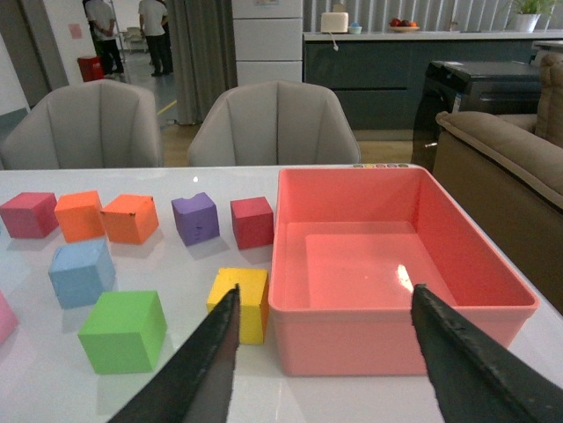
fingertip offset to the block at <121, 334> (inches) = left 6.6; down 8.0; forward 6.4
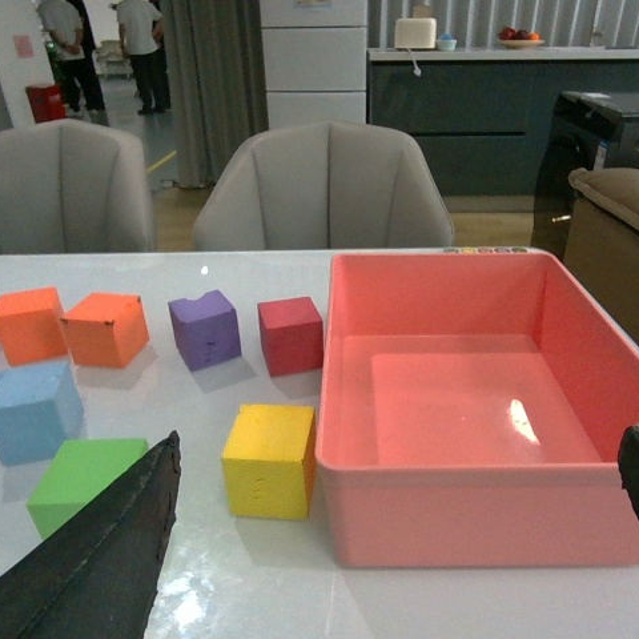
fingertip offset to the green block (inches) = left 7.2; down 7.9; forward 7.7
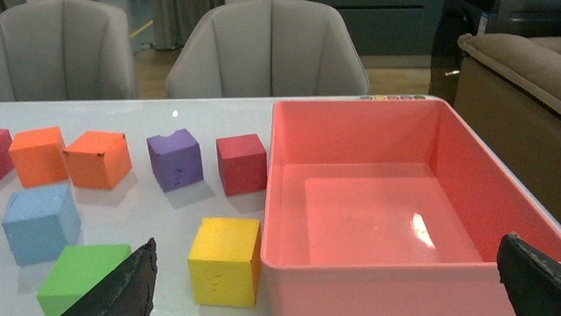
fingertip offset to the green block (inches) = left 7.3; down 7.9; forward 7.7
